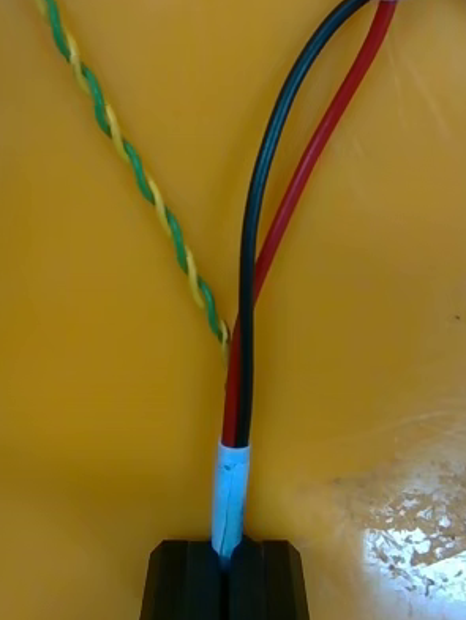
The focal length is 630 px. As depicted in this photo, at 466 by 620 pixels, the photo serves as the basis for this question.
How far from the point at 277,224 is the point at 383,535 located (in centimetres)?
5.4

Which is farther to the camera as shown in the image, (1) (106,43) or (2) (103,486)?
(2) (103,486)

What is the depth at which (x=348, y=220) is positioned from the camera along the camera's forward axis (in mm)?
82

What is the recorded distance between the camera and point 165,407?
93 millimetres

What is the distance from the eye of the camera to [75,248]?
84 mm

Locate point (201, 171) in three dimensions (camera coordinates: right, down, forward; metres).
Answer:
(-0.004, -0.018, 0.080)

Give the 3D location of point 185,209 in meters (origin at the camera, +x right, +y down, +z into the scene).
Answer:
(-0.006, -0.013, 0.082)

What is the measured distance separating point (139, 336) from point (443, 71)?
53 mm

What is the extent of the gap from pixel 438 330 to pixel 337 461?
25mm

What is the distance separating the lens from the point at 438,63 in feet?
0.245

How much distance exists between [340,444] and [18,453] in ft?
0.160

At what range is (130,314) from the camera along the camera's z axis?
8.7 centimetres

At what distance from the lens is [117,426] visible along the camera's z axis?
9.4cm

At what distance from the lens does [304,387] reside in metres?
0.092

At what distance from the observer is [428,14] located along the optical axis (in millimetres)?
72

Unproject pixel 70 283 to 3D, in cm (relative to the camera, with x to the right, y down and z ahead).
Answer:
(-2.2, -0.4, 8.6)

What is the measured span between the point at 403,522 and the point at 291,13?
0.078 m

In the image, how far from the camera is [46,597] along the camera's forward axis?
107 millimetres

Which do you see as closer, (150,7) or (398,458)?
(150,7)

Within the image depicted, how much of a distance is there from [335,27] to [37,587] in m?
0.097
